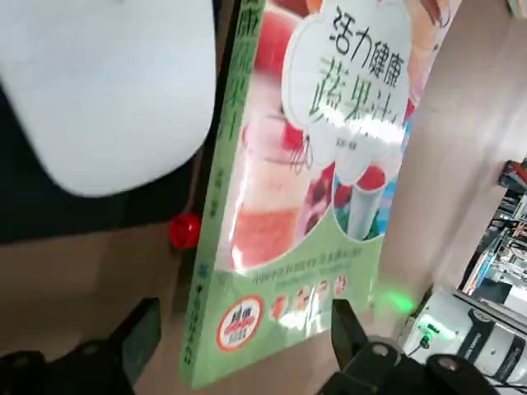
wrist-cam fingertip alignment to the colourful cover @ (328, 76) (m; count right and up as positive) ... [0.038, 0.111]
TCP approach offset of the colourful cover @ (328, 76) (m) ... 0.012
